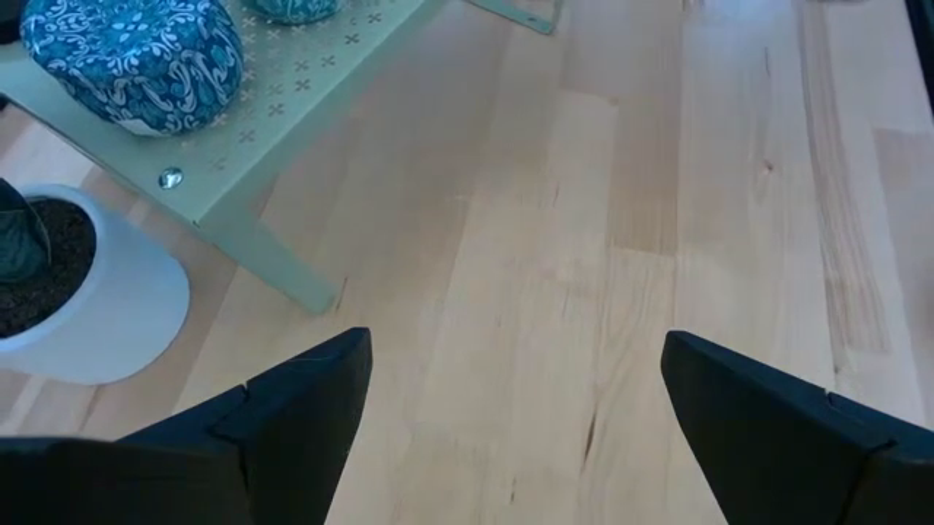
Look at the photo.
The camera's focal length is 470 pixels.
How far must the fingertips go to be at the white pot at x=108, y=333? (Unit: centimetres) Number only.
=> 24.5
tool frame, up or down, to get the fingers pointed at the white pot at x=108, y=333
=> down
